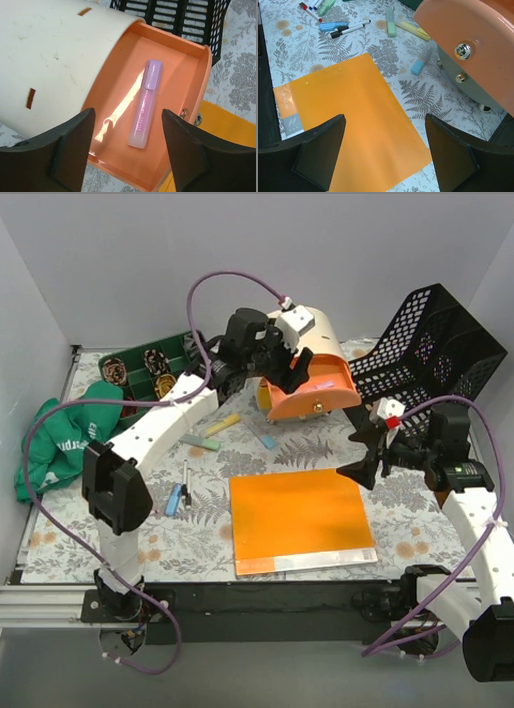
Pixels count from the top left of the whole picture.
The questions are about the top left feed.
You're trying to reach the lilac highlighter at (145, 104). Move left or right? Right
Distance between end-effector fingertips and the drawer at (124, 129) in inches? Around 3.2 inches
